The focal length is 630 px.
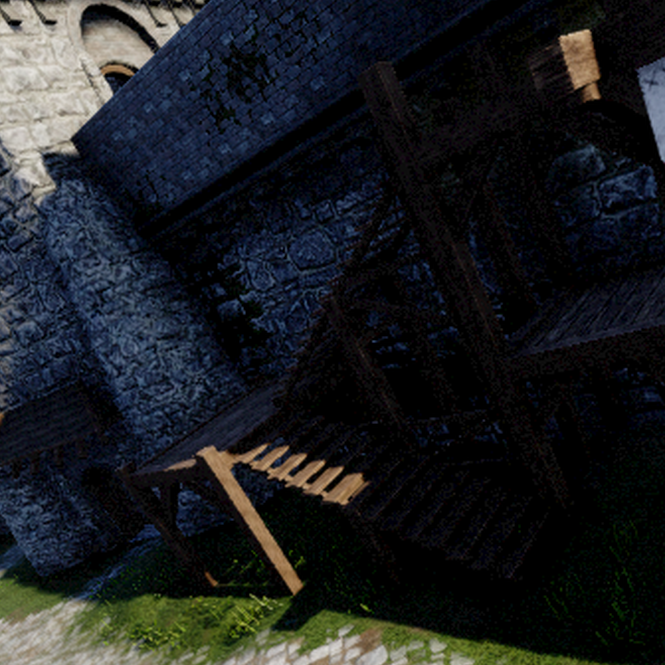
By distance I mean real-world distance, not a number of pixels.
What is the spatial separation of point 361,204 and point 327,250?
153 centimetres

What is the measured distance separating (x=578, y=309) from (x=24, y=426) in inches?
669

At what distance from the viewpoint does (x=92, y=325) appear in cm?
1722

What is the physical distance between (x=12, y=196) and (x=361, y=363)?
10786 mm

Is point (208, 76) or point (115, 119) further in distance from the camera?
point (115, 119)

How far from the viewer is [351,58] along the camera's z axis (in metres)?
12.0

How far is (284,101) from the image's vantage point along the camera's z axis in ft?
43.5

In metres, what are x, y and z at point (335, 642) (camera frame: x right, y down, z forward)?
(0.05, 4.87, 9.40)

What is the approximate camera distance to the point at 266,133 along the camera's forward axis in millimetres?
13876

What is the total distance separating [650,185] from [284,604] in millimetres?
9644

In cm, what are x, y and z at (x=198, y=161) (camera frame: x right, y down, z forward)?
(-272, -356, 1541)

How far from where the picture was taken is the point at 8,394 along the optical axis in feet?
68.5

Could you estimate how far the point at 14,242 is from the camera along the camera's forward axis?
17.9 m

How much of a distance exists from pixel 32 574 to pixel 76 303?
11.7 m

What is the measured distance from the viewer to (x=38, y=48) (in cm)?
1813

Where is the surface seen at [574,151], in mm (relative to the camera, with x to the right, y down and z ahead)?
(4069, -2931, 10543)

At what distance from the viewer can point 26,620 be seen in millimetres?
19149

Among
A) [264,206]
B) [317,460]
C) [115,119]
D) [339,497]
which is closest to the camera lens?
[339,497]

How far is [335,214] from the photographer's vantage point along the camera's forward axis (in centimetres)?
1428

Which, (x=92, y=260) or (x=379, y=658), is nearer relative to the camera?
(x=379, y=658)

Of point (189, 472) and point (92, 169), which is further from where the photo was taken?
point (92, 169)

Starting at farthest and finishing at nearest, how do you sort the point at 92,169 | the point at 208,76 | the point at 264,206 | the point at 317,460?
1. the point at 92,169
2. the point at 264,206
3. the point at 208,76
4. the point at 317,460

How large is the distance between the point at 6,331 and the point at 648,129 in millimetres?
18165
